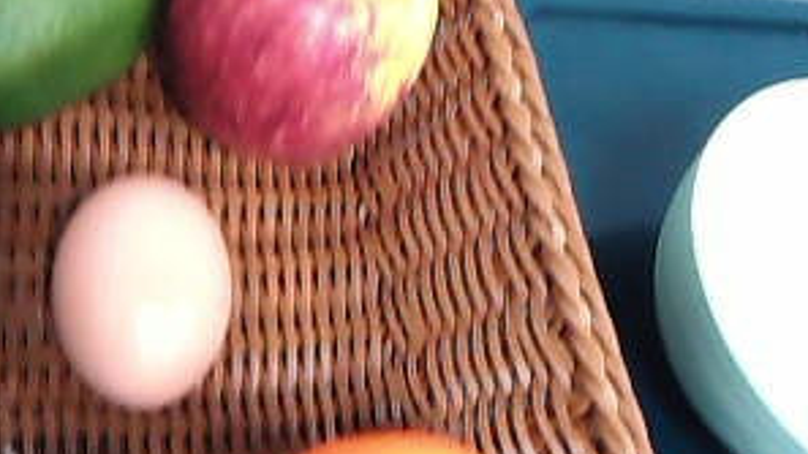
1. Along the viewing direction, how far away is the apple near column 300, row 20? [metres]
Around 0.305 m.
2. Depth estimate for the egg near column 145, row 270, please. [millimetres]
The depth is 291 mm.
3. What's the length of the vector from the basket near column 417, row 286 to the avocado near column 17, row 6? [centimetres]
I get 13.2 cm.
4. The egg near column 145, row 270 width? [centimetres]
4.3 cm
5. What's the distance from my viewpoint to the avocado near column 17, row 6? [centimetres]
29.6 cm, roughly.
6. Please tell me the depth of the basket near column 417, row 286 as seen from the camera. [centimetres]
Estimated at 34.6 cm.
